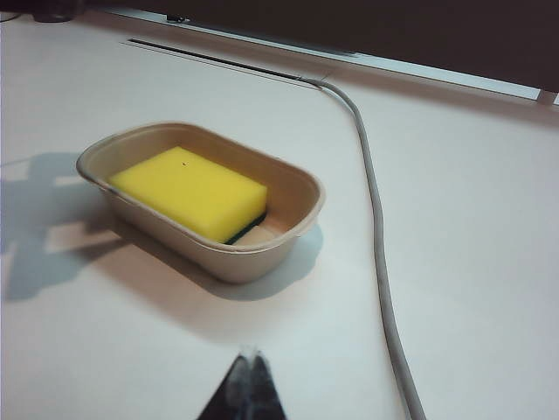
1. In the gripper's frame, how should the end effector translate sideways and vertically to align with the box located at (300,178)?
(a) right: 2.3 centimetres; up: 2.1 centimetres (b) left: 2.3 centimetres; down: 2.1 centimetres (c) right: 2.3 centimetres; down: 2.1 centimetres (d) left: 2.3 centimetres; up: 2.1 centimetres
(c) right: 2.3 centimetres; down: 2.1 centimetres
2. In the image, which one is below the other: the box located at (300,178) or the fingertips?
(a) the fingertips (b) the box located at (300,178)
(a) the fingertips
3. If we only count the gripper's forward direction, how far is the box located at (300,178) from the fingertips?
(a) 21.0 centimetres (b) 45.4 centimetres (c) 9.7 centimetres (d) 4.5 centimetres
(a) 21.0 centimetres
